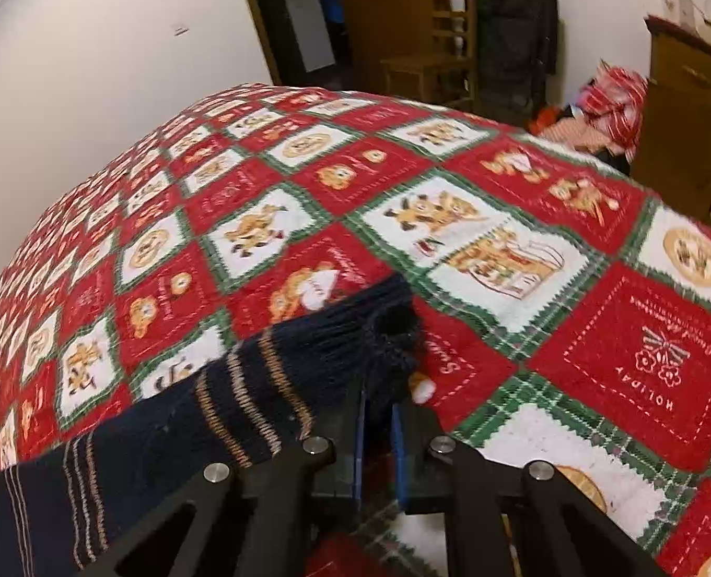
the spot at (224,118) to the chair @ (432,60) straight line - 144 cm
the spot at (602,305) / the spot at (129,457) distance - 25 cm
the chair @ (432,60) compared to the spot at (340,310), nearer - the spot at (340,310)
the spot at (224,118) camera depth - 48 cm
